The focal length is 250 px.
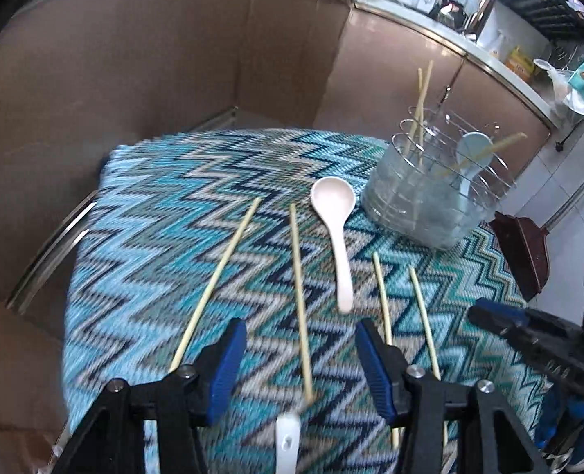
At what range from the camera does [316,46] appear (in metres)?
0.64

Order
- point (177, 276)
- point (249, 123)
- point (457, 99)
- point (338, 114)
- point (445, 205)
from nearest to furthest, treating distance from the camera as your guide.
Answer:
point (177, 276), point (445, 205), point (249, 123), point (457, 99), point (338, 114)

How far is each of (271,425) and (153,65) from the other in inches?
17.26

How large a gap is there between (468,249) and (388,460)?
302 mm

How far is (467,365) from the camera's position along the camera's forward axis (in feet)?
0.65

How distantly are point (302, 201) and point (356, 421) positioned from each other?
0.23 meters

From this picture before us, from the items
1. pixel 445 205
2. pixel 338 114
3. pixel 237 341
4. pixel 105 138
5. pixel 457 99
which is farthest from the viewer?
pixel 338 114

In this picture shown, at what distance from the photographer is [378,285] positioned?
0.24m

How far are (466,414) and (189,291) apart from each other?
20.9 cm

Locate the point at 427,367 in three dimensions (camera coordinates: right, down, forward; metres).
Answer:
(0.131, 0.124, 0.193)

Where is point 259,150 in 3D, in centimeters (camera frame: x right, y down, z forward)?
(-4.4, -11.8, 32.6)

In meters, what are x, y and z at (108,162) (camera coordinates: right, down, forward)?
(-0.259, -0.111, 0.275)

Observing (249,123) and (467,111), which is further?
(467,111)

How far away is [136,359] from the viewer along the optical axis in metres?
0.16

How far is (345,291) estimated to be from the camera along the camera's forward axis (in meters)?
0.22

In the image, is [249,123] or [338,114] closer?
[249,123]

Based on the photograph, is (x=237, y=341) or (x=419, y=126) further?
(x=419, y=126)

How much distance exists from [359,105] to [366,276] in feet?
3.02

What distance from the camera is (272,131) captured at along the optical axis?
35.7 centimetres

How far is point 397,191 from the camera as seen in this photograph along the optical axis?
244mm

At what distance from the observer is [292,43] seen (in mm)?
523

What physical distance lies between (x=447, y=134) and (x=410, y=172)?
0.07 meters

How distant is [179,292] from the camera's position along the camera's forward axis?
198 millimetres
